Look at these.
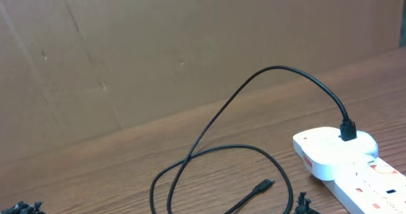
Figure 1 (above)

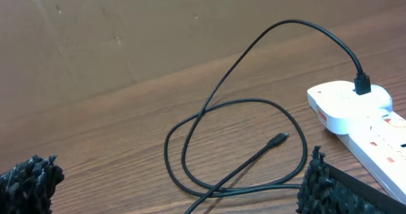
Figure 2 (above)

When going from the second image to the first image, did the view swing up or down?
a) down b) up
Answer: b
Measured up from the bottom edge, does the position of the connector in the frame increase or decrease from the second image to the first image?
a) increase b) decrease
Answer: b
